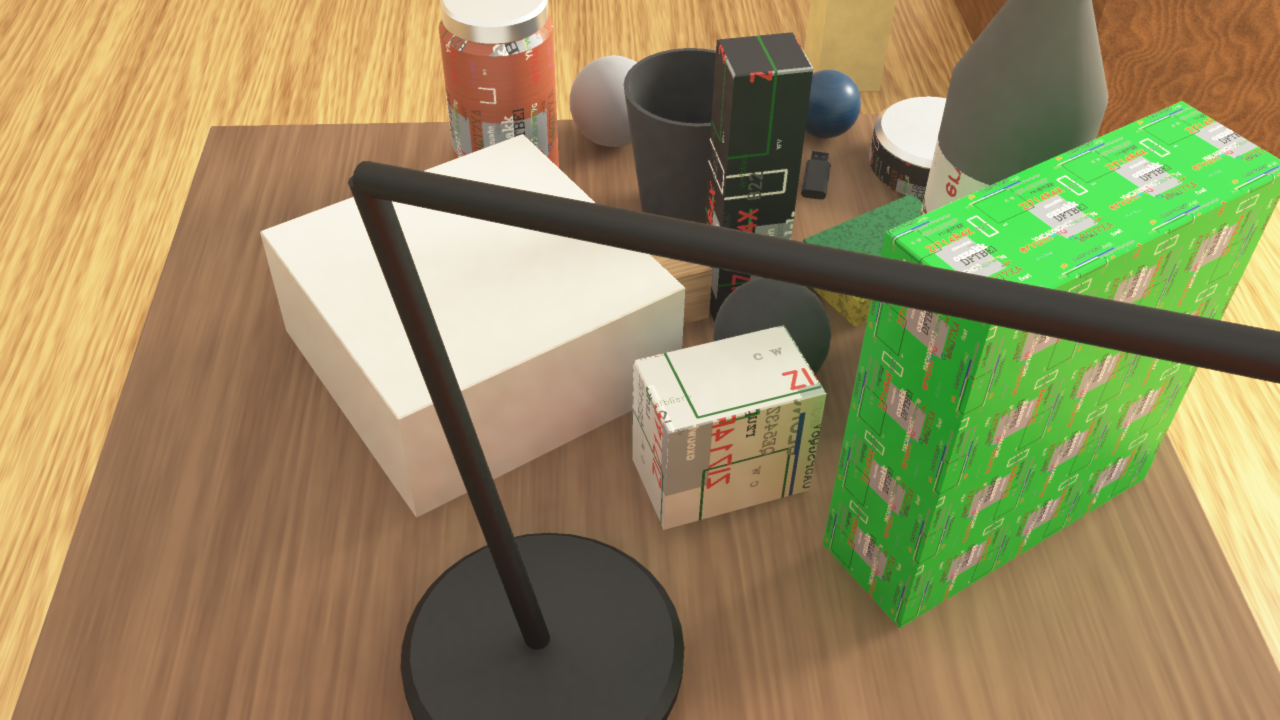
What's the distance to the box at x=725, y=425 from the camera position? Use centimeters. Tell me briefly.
Around 59.7 cm.
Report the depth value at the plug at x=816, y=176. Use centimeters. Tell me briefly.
Estimated at 84.7 cm.
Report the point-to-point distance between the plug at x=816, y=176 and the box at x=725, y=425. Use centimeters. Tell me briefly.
Best guess: 30.7 cm.
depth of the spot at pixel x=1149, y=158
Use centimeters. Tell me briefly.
Approximately 52.3 cm.
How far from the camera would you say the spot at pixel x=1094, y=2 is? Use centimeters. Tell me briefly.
About 180.3 cm from the camera.
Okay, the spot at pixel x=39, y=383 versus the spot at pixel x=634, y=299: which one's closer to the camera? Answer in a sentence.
The nearer one is the spot at pixel x=634, y=299.
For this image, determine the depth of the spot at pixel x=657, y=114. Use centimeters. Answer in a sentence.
It's about 80.5 cm away.
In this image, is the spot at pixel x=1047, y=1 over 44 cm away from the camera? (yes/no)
Yes
